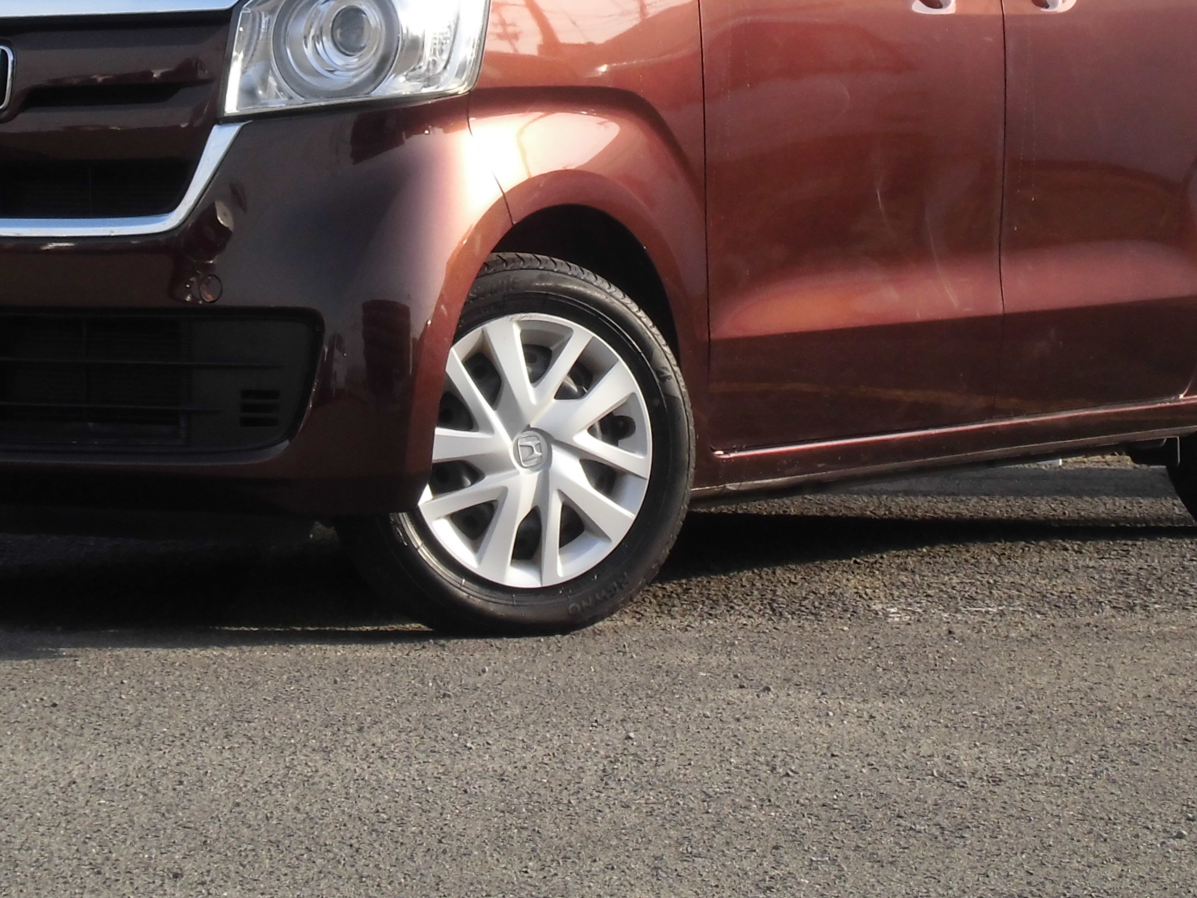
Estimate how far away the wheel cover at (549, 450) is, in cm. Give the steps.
Opposite edges: (533, 311), (533, 589)
Real size: about 40.1 cm
Size in pixels = 589 - 311 = 278 px
Focal length: about 5030 px
Depth = focal length * real size / size in pixels = 5030 * 40.1 / 278 = 725.6 cm
